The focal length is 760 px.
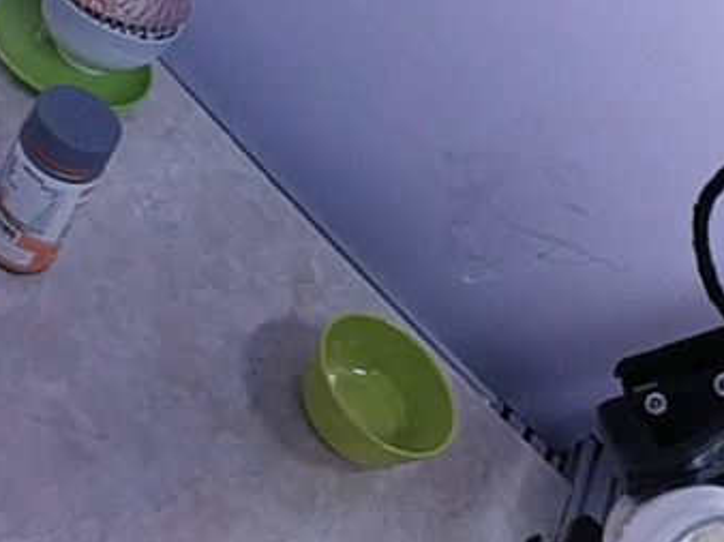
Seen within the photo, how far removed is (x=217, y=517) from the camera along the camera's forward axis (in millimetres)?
409

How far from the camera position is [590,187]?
2.060ft

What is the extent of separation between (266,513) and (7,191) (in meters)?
0.23

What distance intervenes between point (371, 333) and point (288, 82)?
296 mm

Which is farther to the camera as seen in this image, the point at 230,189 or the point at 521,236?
the point at 521,236

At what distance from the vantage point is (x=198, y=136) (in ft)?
2.06

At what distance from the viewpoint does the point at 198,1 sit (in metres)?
0.72

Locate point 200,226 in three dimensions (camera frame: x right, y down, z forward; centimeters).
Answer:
(-12.1, -3.3, 55.9)

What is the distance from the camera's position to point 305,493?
0.46 m

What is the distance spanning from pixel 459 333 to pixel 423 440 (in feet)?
0.75

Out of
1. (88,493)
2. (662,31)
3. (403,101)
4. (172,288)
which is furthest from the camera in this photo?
(403,101)

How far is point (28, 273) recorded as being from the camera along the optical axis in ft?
1.39

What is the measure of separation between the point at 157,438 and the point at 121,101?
284mm

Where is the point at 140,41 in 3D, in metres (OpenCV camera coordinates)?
(-0.167, -0.168, 0.532)

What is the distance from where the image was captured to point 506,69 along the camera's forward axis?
62.1cm

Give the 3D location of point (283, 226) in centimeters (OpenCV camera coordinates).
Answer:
(-6.5, -3.7, 62.5)

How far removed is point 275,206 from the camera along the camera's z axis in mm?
637

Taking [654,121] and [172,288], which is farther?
[654,121]

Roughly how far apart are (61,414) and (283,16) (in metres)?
0.45

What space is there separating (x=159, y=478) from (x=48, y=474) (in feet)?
0.21

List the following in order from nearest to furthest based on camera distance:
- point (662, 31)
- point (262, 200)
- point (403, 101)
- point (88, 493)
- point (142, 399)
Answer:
point (88, 493)
point (142, 399)
point (662, 31)
point (262, 200)
point (403, 101)

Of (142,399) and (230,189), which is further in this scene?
(230,189)

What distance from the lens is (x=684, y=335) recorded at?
63.9cm
